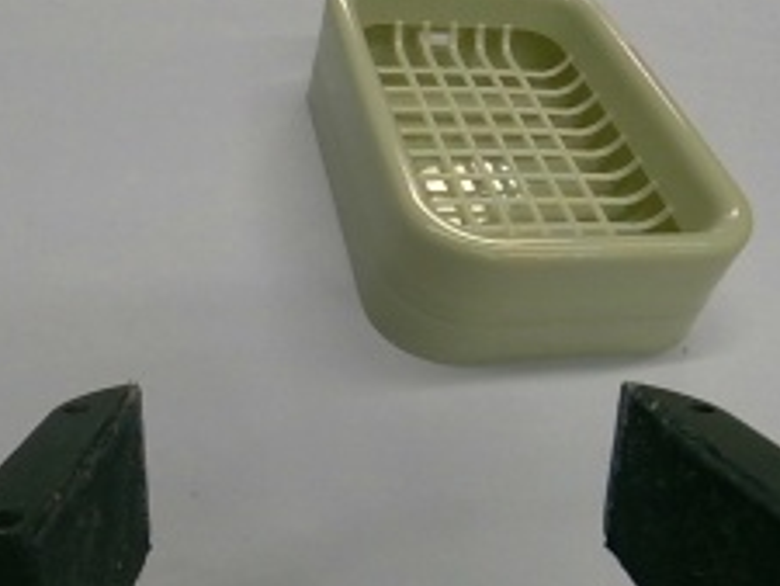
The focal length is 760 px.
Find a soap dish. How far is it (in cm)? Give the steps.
Location: (542, 209)
Opposite edges: (327, 169), (722, 169)
Span in pixels = 722 - 327 = 395 px
Real span ~ 9.7 cm
Depth = focal length * real span / span in pixels = 760 * 9.7 / 395 = 18.7 cm
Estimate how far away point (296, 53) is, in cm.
24.9
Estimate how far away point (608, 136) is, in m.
0.210
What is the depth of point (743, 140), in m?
0.247
